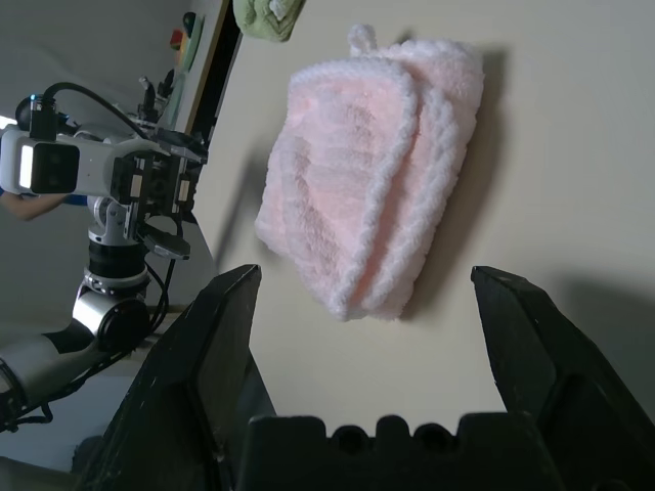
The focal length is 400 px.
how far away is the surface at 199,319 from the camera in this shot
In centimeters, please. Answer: 9.0 centimeters
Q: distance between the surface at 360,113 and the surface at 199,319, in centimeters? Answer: 12.9 centimeters
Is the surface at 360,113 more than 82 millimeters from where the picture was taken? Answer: yes
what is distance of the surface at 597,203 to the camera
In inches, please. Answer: 4.9 inches
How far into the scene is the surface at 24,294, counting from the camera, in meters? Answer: 2.106 meters
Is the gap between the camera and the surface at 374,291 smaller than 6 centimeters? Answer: no
